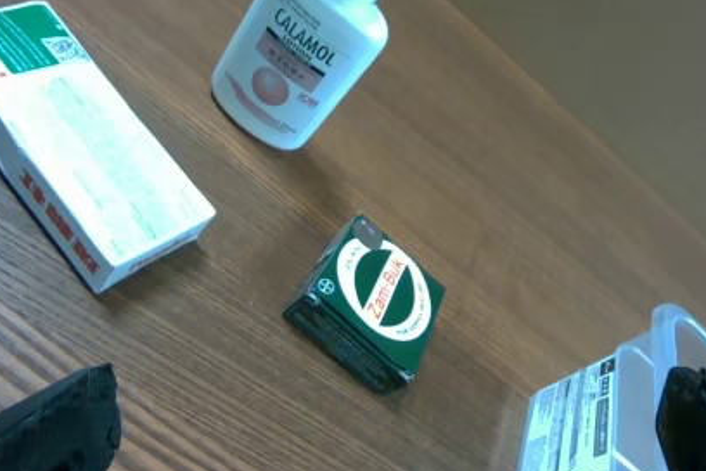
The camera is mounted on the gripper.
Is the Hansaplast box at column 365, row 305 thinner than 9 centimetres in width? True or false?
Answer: True
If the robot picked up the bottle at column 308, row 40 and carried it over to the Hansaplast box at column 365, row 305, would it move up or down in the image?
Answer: Down
